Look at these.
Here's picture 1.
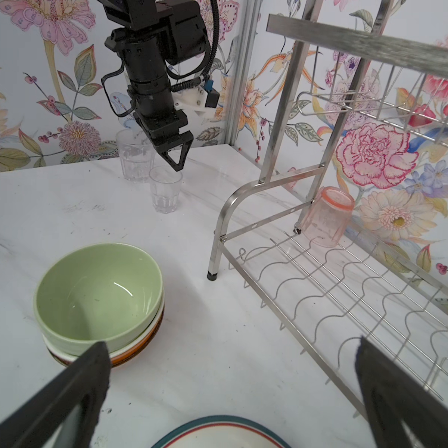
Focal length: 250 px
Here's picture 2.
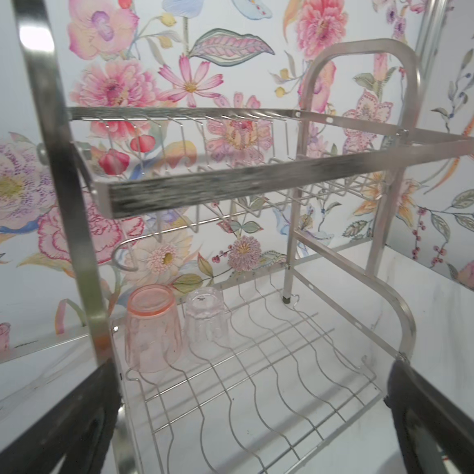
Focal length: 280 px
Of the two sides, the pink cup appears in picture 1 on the right.
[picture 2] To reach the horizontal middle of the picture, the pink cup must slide right.
